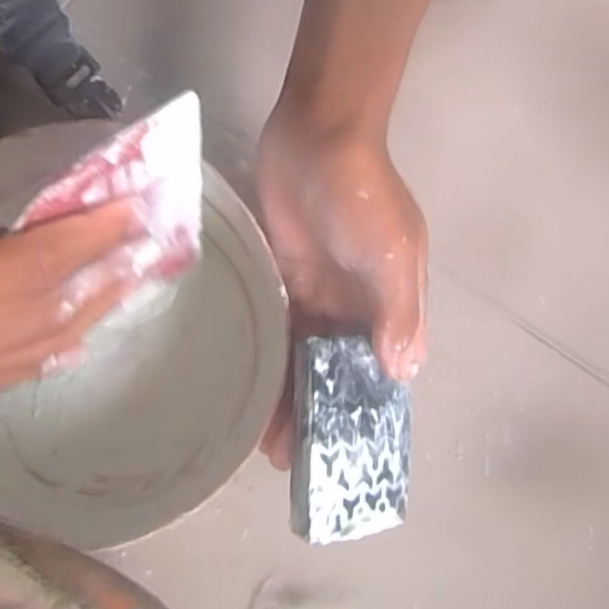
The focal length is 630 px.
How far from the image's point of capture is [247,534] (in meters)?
0.34

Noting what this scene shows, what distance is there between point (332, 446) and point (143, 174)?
0.441 feet

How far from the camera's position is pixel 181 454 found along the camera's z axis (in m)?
0.34

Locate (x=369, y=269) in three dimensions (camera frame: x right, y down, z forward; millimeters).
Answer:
(27, -14, 265)

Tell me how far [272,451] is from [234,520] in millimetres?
84

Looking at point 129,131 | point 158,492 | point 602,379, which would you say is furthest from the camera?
point 602,379

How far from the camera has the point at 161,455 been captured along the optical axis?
342mm

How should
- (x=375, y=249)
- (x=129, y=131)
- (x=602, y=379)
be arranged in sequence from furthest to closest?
(x=602, y=379) > (x=375, y=249) > (x=129, y=131)

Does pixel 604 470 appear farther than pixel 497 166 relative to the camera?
No

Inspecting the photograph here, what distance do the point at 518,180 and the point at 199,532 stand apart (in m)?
0.28

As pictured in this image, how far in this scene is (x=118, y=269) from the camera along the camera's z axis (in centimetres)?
25.4

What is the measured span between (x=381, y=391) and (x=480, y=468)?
0.10 meters

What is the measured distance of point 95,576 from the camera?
185 mm

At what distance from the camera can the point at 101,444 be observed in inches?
13.41

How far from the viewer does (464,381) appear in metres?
0.37

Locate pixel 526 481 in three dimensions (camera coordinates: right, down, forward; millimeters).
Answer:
(124, 99, 354)

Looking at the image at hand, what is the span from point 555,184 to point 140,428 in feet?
0.95

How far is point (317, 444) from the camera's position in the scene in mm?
265

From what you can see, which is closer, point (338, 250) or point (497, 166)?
point (338, 250)

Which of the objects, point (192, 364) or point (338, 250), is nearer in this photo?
point (338, 250)

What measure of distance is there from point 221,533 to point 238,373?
3.40 inches

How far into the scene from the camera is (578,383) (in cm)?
36.8

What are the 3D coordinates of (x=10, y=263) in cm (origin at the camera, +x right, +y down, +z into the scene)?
(-9.5, -1.3, 20.5)
